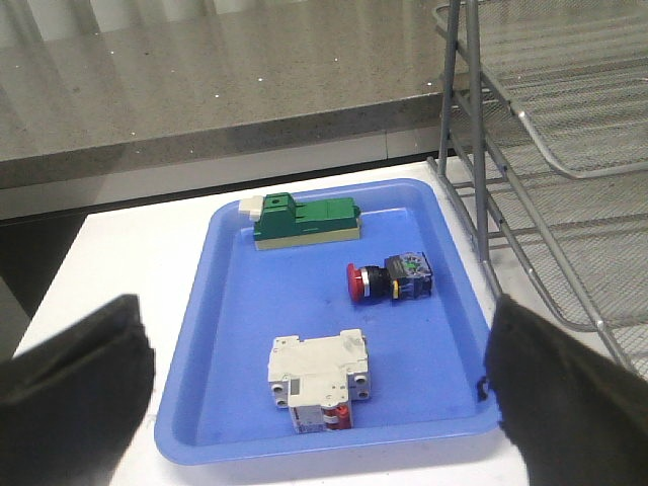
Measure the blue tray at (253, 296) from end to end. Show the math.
True span ≈ 25.4 cm
Endpoints: (181, 334), (477, 302)
Span in pixels = √((477 - 181)² + (334 - 302)²) = 298 px
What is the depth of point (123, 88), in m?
0.793
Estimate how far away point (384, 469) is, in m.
0.344
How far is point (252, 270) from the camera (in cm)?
53.3
